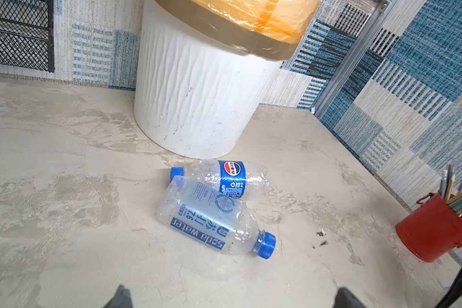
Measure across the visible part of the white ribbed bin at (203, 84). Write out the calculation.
Real size ≈ 19.9 cm
Edge pixels: (138, 62), (249, 118)
Size in pixels = √((249 − 138)² + (118 − 62)²) = 124 px
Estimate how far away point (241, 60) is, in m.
0.343
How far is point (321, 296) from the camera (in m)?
0.362
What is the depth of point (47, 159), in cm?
34.2
